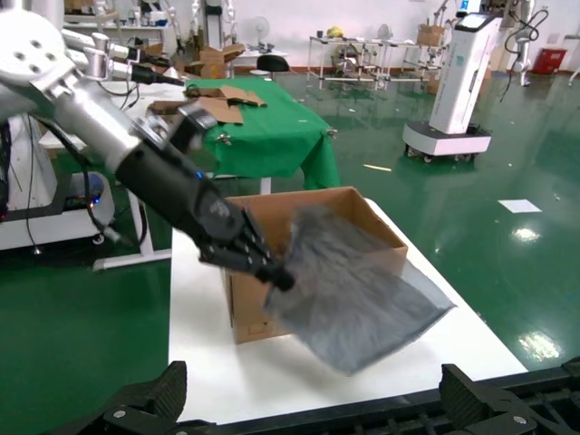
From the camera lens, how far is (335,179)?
169.4 centimetres

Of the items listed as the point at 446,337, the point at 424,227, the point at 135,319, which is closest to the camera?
the point at 446,337

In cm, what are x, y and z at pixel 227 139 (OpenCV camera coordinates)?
(-27.0, -33.6, 148.0)

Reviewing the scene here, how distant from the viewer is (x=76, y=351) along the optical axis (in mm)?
1399

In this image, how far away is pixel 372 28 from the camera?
218.06 inches

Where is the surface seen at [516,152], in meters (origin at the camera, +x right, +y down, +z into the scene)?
(2.260, -0.677, 3.547)

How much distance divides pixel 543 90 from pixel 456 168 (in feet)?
13.414

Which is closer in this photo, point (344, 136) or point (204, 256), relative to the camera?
point (204, 256)

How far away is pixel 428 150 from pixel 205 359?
297.4cm

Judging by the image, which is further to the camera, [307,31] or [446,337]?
[307,31]

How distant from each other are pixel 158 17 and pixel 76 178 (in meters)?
2.914

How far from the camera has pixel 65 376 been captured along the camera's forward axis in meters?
1.300

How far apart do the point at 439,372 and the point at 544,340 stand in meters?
1.348

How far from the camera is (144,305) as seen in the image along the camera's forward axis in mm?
1622

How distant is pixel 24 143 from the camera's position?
1.642 meters

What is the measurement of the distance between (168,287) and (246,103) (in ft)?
3.340

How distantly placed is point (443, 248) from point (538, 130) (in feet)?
10.482

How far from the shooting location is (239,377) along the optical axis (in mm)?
567

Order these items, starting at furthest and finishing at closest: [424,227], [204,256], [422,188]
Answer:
[422,188], [424,227], [204,256]

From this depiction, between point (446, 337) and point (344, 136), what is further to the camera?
point (344, 136)

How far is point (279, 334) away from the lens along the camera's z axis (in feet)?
2.091

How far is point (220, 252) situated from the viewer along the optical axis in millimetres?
372

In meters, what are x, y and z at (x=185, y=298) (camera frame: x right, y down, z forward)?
(-0.213, 0.158, 0.710)
